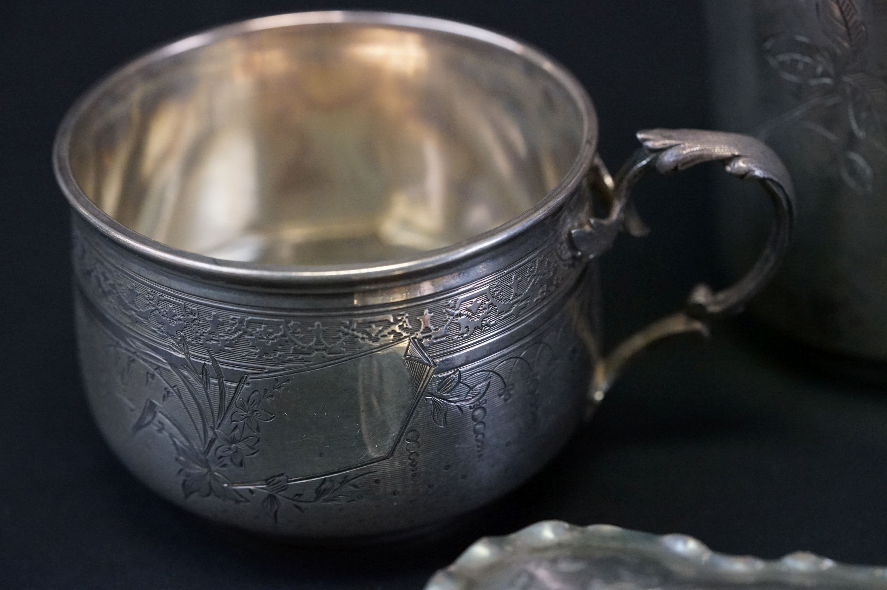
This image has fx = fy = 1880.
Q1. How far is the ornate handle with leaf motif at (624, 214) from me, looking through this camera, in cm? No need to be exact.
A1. 27 cm.

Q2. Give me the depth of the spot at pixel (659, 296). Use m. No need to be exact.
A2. 0.34 m.

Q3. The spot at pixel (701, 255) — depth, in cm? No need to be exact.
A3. 34 cm.

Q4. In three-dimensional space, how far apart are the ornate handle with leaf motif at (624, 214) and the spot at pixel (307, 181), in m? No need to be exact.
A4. 0.08 m.

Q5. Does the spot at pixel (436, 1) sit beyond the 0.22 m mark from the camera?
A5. Yes.

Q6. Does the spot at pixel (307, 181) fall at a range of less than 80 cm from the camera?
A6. Yes.

